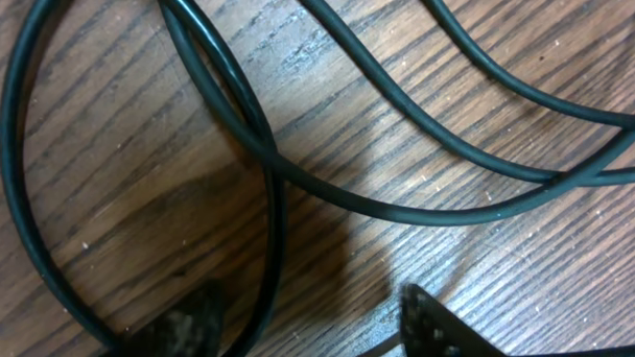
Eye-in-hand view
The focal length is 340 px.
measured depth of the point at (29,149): 88 mm
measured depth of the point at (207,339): 82 mm
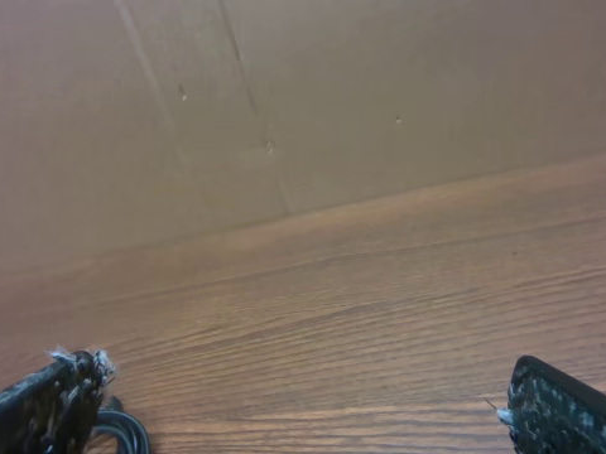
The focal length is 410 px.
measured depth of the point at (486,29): 502 mm
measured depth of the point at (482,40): 508 mm
